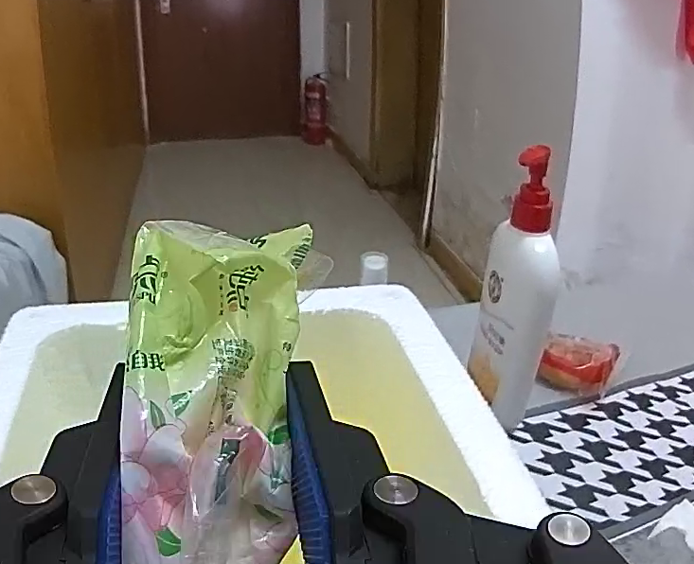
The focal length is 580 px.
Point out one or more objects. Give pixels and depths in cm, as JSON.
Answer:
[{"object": "green plastic packet", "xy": [208, 403], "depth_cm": 9.8}]

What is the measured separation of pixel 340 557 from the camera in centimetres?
7.6

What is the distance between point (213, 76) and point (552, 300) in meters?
3.566

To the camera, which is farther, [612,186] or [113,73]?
[113,73]

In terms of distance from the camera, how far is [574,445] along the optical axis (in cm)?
40.3

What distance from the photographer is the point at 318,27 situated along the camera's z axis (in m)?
3.558

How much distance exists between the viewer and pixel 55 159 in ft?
3.974

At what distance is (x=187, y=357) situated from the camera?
101 millimetres

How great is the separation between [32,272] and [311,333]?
3.682 feet

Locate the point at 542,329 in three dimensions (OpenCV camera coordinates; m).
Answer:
(0.133, 0.033, 0.378)

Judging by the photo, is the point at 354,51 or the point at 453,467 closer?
the point at 453,467

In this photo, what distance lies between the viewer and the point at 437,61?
2.132 metres

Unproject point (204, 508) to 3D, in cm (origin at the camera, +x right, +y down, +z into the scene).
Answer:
(-2.2, 3.9, 9.1)

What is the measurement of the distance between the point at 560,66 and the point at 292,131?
268.4 cm

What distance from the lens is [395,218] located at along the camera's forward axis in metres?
2.680

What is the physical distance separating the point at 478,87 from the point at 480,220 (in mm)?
442

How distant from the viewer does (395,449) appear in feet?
0.738

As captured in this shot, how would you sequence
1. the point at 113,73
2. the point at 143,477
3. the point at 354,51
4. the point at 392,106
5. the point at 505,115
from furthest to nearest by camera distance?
the point at 354,51
the point at 392,106
the point at 113,73
the point at 505,115
the point at 143,477
